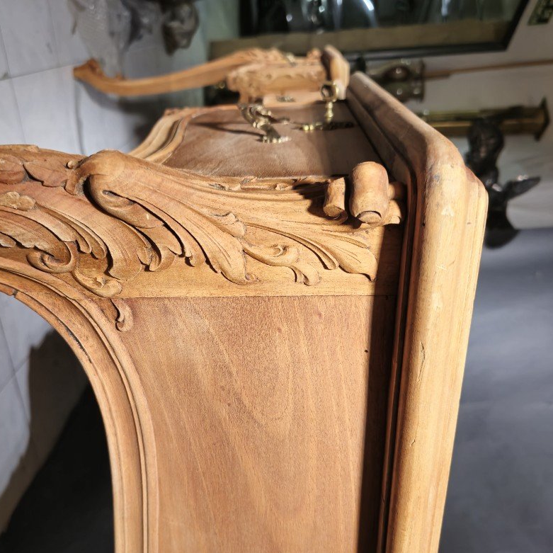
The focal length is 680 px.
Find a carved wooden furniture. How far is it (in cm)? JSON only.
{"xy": [237, 75], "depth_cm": 170.4}
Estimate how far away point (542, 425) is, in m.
1.529
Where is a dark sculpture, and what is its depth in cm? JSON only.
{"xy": [489, 178], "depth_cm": 246.2}
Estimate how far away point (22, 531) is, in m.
1.438
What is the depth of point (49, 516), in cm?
146.9
